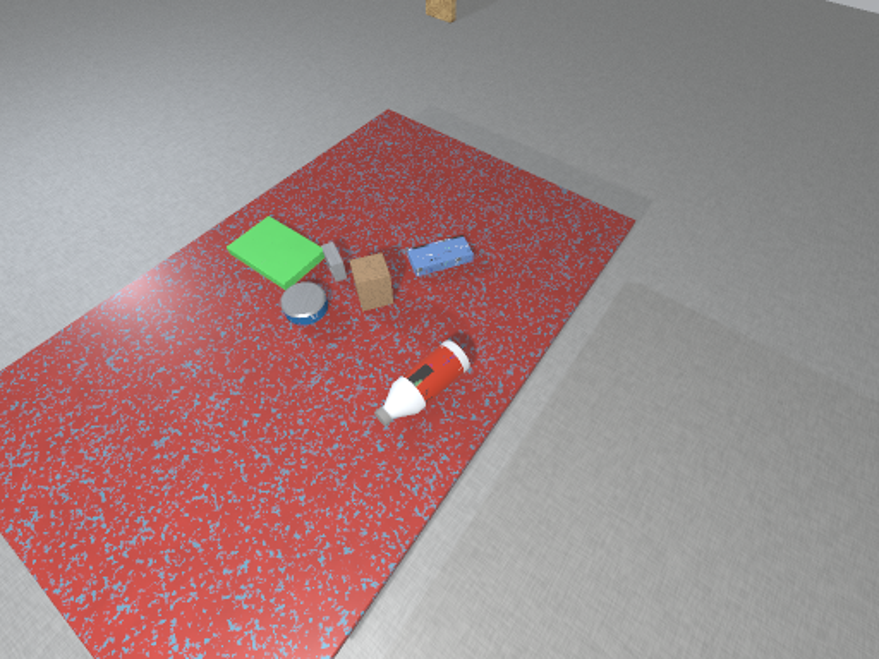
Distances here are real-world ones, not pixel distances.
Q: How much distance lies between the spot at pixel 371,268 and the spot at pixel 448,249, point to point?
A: Roughly 0.194 meters
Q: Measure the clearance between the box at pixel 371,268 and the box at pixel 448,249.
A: Roughly 0.063 meters
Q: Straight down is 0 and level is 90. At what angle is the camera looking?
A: Roughly 33 deg
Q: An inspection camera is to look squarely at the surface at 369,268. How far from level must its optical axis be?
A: Roughly 90 deg
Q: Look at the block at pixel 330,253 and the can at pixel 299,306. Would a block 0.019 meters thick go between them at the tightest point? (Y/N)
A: Y
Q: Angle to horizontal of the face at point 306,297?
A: Roughly 0 deg
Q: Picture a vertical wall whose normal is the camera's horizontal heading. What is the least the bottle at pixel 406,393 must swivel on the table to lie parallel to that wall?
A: Roughly 44 deg
